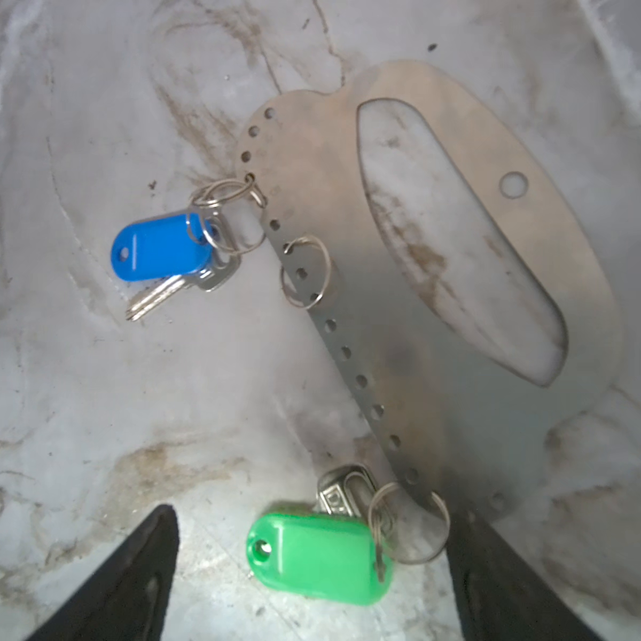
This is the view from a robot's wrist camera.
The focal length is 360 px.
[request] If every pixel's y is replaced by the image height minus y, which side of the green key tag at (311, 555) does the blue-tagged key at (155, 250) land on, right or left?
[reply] left
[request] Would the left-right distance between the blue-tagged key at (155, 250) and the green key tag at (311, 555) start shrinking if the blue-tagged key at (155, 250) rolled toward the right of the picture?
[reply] yes
